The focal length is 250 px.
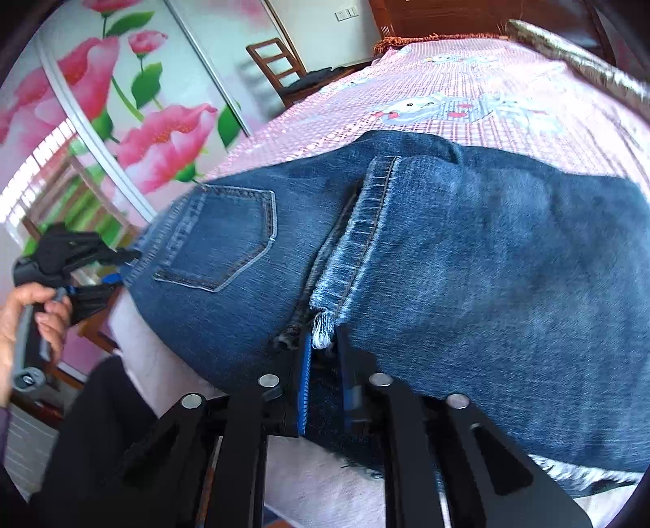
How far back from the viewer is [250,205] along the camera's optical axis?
0.764 ft

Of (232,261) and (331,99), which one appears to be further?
(331,99)

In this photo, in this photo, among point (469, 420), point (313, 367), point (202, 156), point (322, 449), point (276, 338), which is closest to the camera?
point (469, 420)

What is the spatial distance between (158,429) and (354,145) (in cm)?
24.4

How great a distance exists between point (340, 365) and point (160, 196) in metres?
1.31

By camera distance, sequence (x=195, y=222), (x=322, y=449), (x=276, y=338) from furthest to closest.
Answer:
(x=195, y=222) → (x=276, y=338) → (x=322, y=449)

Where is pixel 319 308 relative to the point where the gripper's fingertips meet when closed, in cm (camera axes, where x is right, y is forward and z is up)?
(-0.4, 0.8, 1.7)

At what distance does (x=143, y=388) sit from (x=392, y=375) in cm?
21.3

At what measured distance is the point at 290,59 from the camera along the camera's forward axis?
1.20m

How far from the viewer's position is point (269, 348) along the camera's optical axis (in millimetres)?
141

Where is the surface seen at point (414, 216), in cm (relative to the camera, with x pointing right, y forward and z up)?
(5.7, 15.0, 3.6)

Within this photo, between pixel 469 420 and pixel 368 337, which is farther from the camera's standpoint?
pixel 368 337

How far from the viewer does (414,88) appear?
1.240ft

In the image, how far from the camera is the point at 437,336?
0.11 m

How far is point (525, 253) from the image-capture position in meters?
0.11

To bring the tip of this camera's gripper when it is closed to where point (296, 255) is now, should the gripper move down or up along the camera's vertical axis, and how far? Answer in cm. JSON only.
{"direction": "up", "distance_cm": 4.9}

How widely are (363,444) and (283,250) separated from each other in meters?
0.14

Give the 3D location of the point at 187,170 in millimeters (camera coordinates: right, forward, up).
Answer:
(-731, 1108, 543)

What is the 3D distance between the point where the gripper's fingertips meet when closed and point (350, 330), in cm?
1.4

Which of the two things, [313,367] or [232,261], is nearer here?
[313,367]

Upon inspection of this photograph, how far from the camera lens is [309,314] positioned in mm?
139

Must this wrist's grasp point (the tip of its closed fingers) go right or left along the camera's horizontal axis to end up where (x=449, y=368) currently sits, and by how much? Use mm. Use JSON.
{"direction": "right", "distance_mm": 54}

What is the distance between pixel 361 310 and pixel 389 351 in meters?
0.03

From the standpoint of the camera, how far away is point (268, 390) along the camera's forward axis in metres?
0.07

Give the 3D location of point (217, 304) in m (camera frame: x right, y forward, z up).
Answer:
(-0.082, 0.179, -0.023)

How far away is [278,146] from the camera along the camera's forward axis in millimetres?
372

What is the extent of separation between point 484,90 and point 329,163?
1.192 ft
